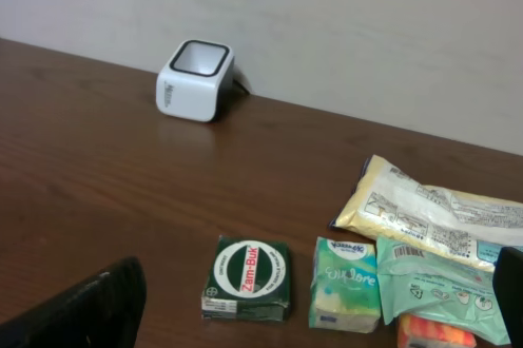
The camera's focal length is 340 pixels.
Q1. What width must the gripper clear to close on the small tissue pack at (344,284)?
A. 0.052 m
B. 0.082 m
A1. A

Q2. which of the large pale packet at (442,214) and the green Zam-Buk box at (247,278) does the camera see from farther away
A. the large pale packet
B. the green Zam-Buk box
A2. A

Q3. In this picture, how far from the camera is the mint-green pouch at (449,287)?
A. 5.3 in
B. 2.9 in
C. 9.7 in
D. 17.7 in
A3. C

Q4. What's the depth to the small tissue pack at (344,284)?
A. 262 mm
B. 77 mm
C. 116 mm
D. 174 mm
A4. A

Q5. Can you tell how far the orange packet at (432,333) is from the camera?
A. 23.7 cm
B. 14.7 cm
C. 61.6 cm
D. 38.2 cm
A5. A

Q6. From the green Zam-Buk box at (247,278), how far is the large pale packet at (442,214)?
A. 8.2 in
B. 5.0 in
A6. A

